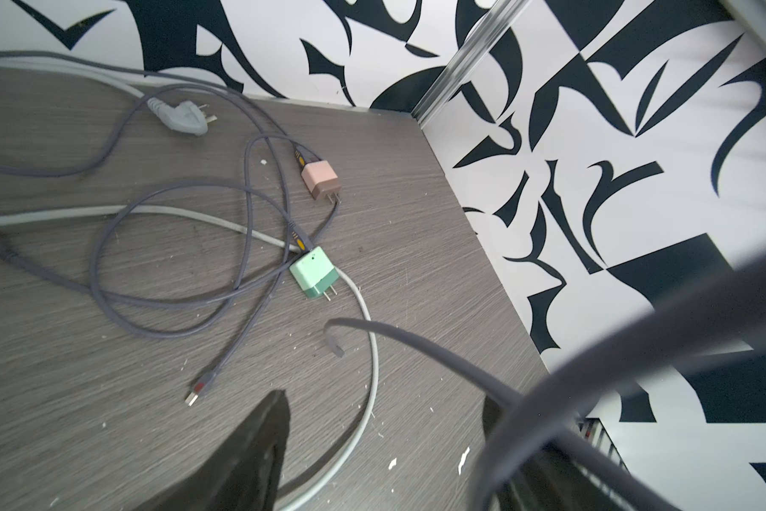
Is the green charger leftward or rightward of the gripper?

left

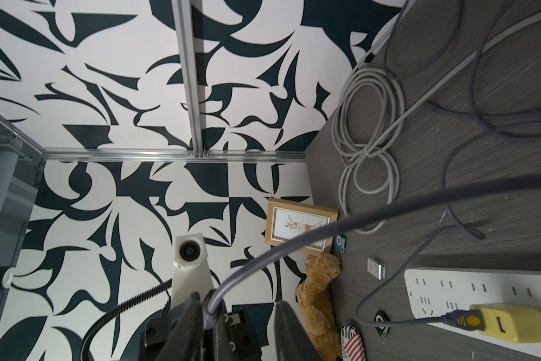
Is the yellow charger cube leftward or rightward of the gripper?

right

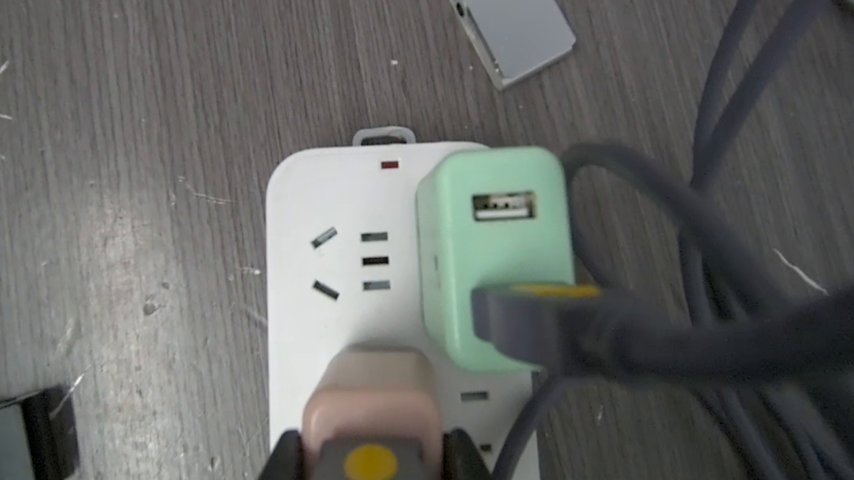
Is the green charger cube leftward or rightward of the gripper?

right

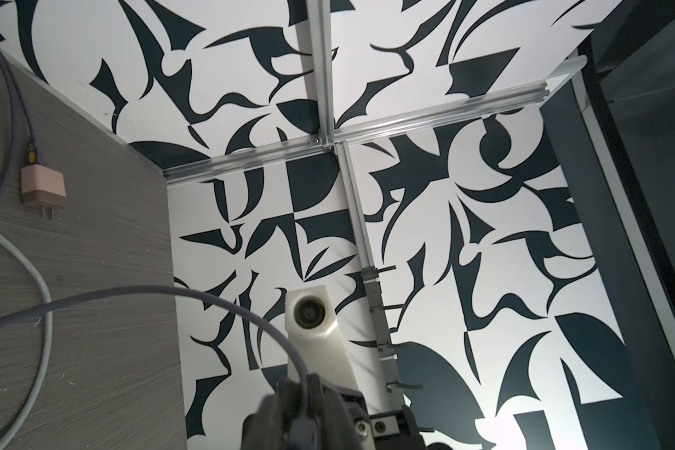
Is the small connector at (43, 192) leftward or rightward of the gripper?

left

